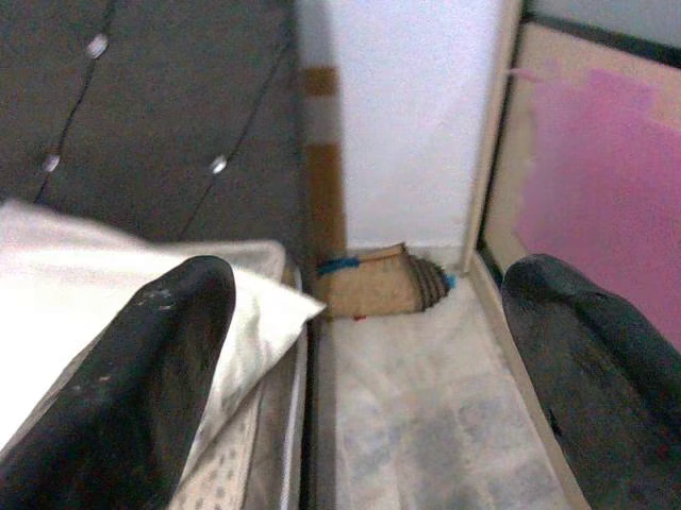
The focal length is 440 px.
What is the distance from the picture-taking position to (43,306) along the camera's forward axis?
44.9cm

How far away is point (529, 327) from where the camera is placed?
9.0cm

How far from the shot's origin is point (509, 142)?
99.9 cm

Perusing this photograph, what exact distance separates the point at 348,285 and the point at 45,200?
67.3 cm

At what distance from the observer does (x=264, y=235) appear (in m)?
0.78

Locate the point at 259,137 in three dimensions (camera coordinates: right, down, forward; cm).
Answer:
(-13.3, -18.4, 68.4)

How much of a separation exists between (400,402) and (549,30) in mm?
792

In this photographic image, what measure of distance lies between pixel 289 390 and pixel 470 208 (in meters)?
0.83

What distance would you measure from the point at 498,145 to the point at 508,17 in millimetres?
275

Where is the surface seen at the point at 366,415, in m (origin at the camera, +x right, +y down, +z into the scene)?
(0.047, 0.334, 0.900)

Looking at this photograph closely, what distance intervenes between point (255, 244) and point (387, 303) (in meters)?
0.46

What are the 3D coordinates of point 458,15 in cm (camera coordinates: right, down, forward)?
(24.9, -52.3, 94.5)

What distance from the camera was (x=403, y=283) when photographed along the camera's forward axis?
1.13 metres

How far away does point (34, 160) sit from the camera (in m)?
0.70

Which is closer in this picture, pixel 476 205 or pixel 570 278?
pixel 570 278

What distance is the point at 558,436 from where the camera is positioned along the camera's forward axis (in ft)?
0.26

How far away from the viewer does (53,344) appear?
1.370 feet

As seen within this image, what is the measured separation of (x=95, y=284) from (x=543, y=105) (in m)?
0.82

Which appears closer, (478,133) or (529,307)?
(529,307)

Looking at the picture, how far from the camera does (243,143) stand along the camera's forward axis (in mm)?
690

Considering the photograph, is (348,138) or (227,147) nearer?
(227,147)

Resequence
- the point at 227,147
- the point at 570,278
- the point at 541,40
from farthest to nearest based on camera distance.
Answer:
the point at 541,40, the point at 227,147, the point at 570,278

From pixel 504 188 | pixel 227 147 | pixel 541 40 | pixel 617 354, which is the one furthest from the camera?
pixel 504 188
